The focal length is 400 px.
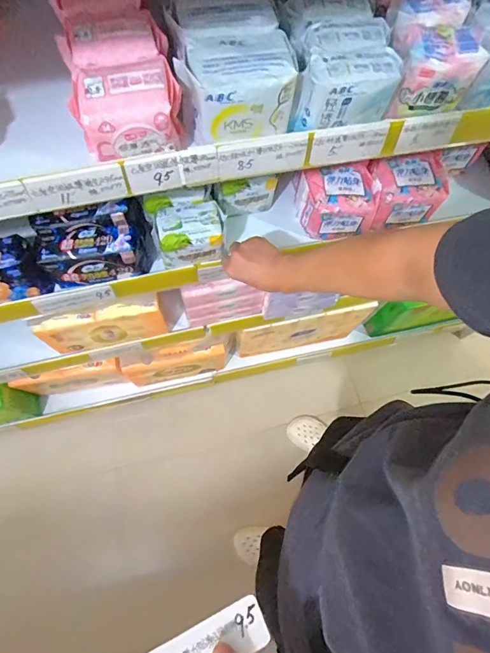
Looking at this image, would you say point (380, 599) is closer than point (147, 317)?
Yes

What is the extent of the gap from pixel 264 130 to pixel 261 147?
0.055 ft

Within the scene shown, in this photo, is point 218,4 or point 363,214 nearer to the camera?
point 218,4

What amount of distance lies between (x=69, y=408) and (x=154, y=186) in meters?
0.986

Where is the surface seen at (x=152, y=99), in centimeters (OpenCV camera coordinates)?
(-8.3, -20.4, 36.3)

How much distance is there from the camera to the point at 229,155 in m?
0.421

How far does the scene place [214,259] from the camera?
64.4cm

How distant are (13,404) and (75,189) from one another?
2.863 ft

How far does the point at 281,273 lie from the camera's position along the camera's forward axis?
52.1cm

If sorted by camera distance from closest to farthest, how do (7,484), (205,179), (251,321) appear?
(205,179) < (251,321) < (7,484)

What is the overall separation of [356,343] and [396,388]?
0.200m

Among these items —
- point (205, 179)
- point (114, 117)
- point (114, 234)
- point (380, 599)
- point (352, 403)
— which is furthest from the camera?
point (352, 403)

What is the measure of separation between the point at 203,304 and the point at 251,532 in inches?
29.52

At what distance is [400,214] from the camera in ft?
2.205

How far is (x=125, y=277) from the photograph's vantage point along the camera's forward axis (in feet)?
2.053

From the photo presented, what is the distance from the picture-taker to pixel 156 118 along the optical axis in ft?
1.205

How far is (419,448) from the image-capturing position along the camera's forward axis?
309 millimetres

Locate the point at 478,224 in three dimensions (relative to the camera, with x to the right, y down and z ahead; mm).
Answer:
(169, -74, 291)

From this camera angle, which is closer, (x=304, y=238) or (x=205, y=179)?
(x=205, y=179)

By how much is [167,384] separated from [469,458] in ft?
3.483

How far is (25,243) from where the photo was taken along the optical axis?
0.573 m

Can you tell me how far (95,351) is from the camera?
90.0cm

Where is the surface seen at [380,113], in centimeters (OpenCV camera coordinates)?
(14.5, -22.9, 43.5)
